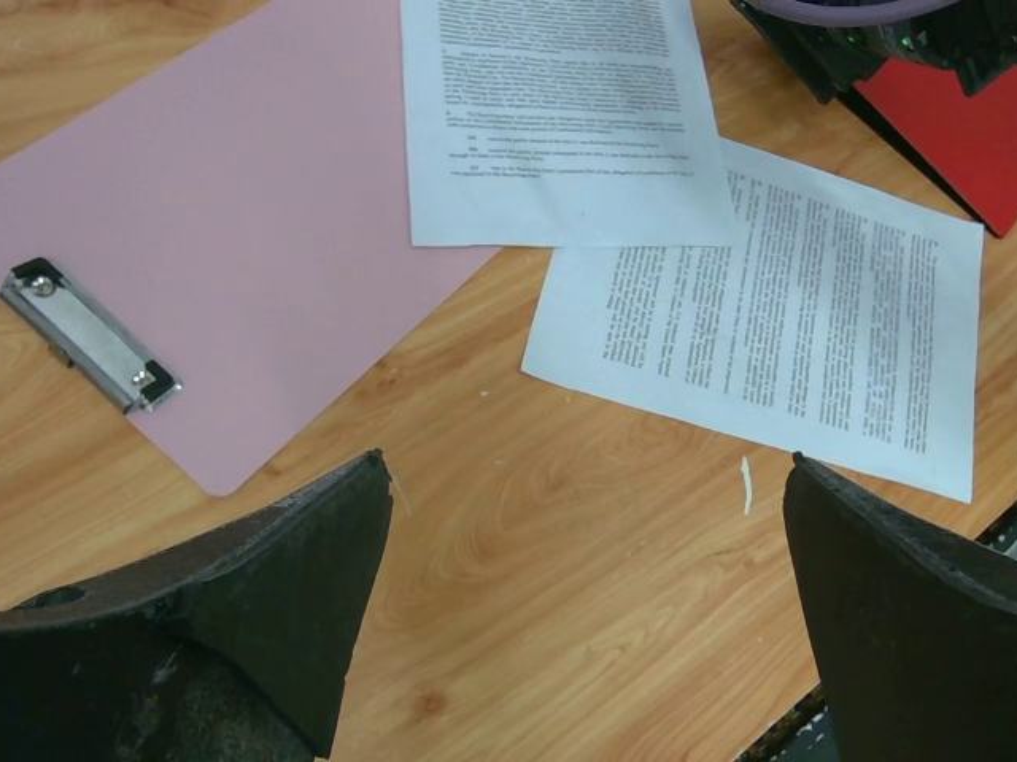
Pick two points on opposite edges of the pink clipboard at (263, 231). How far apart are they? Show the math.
Real span ≈ 21.7 cm
Opposite edges: (132, 86), (378, 358)
Apparent span = √((378 - 132)² + (358 - 86)²) = 367 px
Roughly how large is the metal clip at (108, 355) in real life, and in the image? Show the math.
Real span ≈ 10.0 cm
Opposite edges: (14, 266), (160, 404)
Apparent span = √((160 - 14)² + (404 - 266)²) = 201 px
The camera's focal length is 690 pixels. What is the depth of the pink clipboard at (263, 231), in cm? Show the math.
Distance from the camera = focal length × real span / apparent span = 690 × 21.7 / 367 = 40.8 cm
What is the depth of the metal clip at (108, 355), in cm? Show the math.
Distance from the camera = focal length × real span / apparent span = 690 × 10.0 / 201 = 34.3 cm
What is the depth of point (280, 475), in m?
0.349
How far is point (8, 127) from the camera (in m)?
0.370
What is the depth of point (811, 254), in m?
0.463
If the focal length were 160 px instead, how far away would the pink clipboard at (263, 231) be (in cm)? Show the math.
Distance from the camera = focal length × real span / apparent span = 160 × 21.7 / 367 = 9.5 cm
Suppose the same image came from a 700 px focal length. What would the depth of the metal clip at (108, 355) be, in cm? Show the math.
Distance from the camera = focal length × real span / apparent span = 700 × 10.0 / 201 = 34.8 cm
